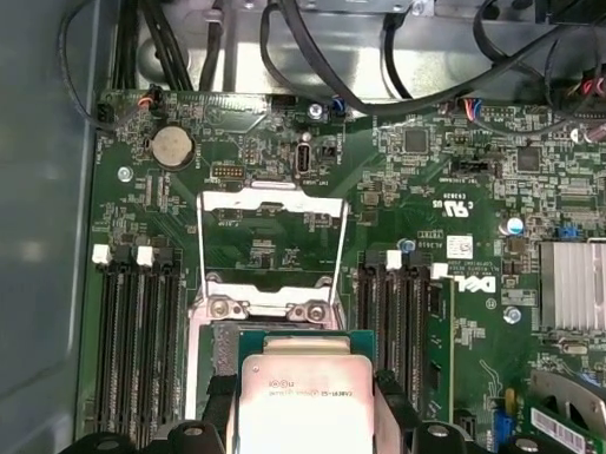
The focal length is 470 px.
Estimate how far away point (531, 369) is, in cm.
22.7
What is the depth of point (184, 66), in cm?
25.2
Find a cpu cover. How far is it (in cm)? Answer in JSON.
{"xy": [275, 202], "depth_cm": 23.4}
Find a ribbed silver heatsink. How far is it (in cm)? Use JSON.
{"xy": [594, 287], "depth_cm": 22.1}
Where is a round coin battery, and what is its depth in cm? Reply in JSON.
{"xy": [171, 146], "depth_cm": 23.1}
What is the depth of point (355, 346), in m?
0.15
